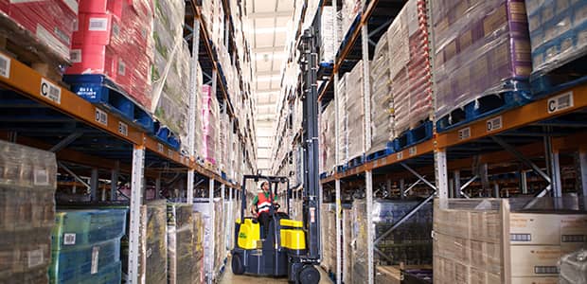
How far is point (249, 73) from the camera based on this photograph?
17297 mm

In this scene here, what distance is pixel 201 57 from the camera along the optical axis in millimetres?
6344

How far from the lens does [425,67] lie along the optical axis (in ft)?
10.4

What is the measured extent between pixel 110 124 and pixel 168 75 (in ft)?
3.88

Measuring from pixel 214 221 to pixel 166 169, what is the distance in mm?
1180

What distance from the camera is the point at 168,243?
365 centimetres

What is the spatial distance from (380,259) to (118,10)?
373 centimetres

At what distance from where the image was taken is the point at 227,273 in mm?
8109

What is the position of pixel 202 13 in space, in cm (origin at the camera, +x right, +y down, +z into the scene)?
(-111, -155, 477)

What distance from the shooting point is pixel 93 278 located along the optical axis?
2.07m

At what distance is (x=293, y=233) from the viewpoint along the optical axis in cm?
655

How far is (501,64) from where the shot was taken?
6.92 feet

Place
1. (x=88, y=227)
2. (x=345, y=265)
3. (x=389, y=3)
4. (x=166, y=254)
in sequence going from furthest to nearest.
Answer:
(x=345, y=265) → (x=389, y=3) → (x=166, y=254) → (x=88, y=227)

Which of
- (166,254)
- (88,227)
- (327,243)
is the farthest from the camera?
(327,243)

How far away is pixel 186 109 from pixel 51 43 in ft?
8.42

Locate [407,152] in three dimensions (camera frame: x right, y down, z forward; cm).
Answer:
(103, 10, 354)

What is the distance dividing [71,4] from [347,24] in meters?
4.32

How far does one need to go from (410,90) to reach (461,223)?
53.5 inches

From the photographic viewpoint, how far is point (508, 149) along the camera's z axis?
8.89ft

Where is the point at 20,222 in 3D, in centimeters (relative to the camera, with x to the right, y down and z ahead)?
(-98, 29, 142)

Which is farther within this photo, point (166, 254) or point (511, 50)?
point (166, 254)

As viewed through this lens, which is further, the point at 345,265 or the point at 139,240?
the point at 345,265
